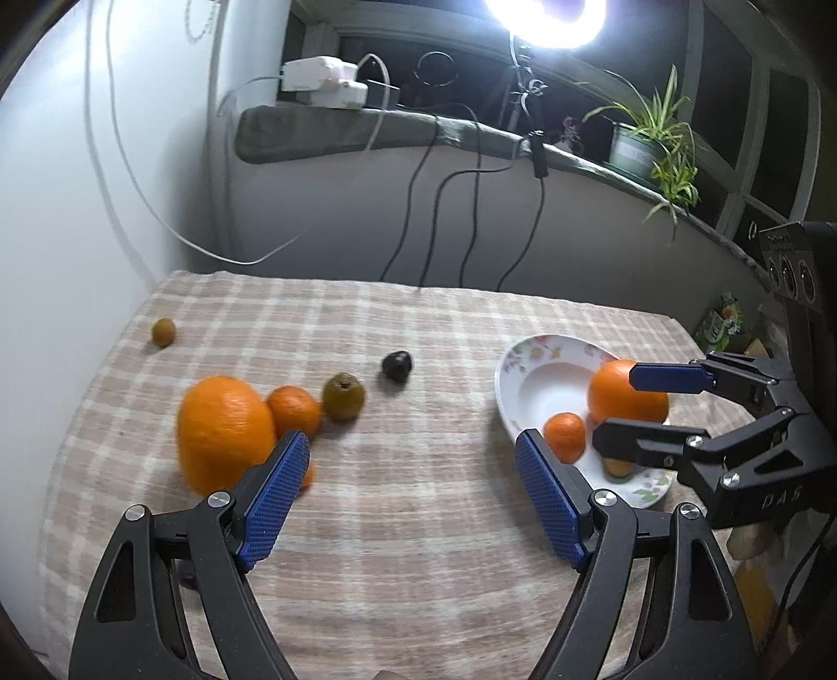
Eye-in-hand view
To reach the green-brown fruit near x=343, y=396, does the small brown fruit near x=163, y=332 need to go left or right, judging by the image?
right
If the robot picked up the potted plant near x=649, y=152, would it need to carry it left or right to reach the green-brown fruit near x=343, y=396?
left
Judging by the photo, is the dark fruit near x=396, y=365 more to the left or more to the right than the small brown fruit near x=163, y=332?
right
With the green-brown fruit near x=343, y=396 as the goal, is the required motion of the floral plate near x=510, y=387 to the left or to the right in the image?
left
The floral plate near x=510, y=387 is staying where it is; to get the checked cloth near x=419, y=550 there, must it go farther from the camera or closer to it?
farther
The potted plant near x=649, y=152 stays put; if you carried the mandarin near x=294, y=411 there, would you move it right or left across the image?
right
